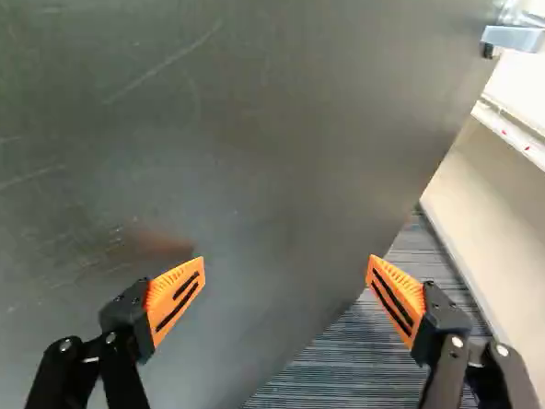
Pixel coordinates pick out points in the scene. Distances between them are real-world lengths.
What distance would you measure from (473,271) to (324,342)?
0.78 metres

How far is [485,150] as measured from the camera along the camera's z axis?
1012 millimetres

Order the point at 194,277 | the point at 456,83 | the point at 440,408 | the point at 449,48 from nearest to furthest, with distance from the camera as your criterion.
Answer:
the point at 440,408
the point at 194,277
the point at 449,48
the point at 456,83

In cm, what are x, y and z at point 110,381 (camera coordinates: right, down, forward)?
(-6.5, 7.1, 8.5)

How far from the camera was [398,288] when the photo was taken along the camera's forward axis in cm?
13.1

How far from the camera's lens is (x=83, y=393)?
0.10 metres

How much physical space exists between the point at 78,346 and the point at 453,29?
39.8 centimetres

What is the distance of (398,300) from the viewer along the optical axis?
0.13m

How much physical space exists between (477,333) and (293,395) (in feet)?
2.70

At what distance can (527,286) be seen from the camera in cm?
74.9

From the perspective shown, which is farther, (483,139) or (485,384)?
(483,139)

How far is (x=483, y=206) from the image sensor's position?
3.198ft

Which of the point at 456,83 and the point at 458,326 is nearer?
the point at 458,326

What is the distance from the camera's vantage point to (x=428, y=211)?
126.5 centimetres

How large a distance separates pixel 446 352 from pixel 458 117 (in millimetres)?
424

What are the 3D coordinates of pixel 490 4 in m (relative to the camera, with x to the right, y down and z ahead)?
(0.247, -0.227, 0.234)

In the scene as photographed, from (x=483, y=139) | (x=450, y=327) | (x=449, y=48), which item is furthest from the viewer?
(x=483, y=139)

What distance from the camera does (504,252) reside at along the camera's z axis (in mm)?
852

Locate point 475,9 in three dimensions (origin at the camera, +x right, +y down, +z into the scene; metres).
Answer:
(0.218, -0.209, 0.224)

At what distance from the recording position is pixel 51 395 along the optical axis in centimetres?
7.9

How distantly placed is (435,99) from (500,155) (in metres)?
1.03

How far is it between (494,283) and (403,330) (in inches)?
46.14
